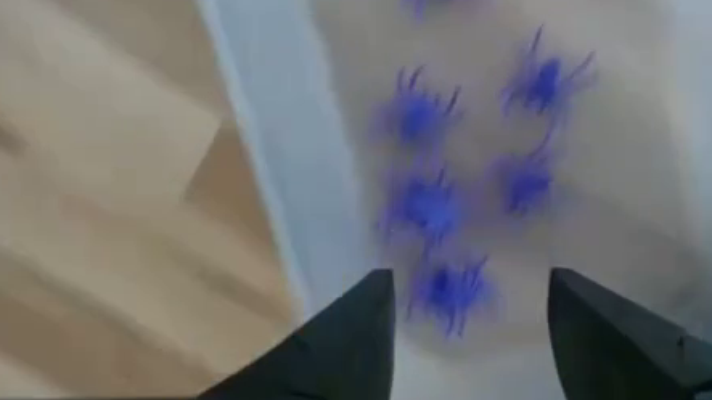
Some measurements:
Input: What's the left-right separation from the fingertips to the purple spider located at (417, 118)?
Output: left 1.6 cm
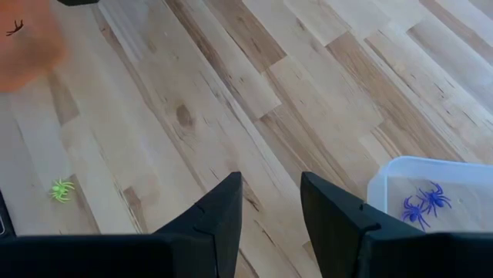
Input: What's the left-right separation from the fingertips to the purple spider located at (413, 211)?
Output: right 15.8 cm
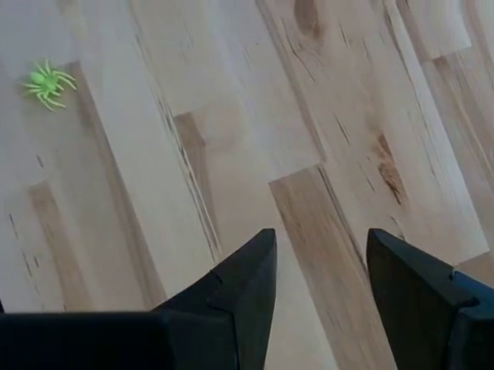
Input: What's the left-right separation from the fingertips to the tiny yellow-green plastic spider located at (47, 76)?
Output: left 17.4 cm
